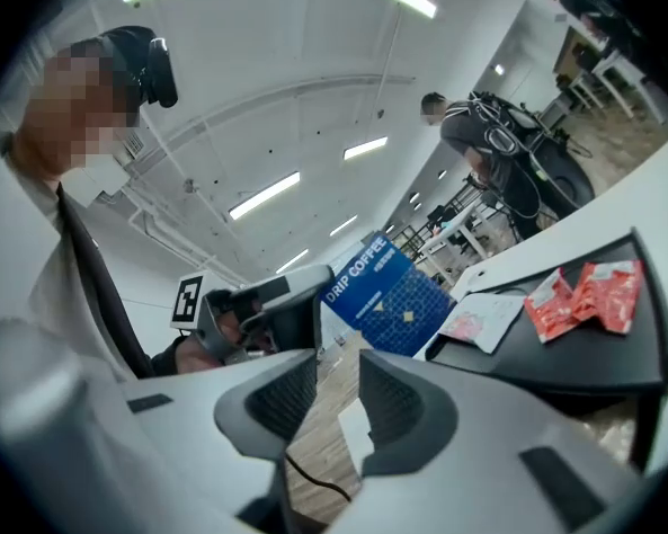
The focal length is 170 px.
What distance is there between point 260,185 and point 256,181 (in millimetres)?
135

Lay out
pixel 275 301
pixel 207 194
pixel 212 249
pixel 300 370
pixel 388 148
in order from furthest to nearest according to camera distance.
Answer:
pixel 388 148 > pixel 212 249 > pixel 207 194 > pixel 275 301 > pixel 300 370

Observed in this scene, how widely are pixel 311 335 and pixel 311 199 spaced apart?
4640mm

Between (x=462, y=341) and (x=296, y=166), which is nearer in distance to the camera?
(x=462, y=341)

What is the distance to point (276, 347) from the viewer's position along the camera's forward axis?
0.177 meters

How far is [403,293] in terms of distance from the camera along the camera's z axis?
158mm

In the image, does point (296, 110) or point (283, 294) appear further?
point (296, 110)

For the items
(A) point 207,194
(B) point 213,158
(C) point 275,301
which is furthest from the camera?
(A) point 207,194

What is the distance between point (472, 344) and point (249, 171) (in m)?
3.329

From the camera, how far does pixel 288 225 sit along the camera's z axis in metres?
4.674

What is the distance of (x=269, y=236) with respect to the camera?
4404 millimetres

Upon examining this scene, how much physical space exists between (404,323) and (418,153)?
4811 millimetres

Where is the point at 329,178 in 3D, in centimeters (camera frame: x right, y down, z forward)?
(-12.6, -227.4, 408.3)

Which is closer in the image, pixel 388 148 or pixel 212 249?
pixel 212 249

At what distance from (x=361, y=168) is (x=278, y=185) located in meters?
3.143

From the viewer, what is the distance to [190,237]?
2.737m

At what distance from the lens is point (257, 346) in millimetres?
171

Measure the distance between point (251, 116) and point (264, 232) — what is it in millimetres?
2729

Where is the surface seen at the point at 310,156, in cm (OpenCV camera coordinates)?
(-49.4, -226.0, 309.7)

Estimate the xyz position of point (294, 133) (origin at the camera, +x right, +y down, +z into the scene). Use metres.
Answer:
(-0.687, -2.274, 2.436)

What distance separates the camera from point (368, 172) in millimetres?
4805

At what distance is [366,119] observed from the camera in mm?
3001

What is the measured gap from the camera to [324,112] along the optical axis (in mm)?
2370
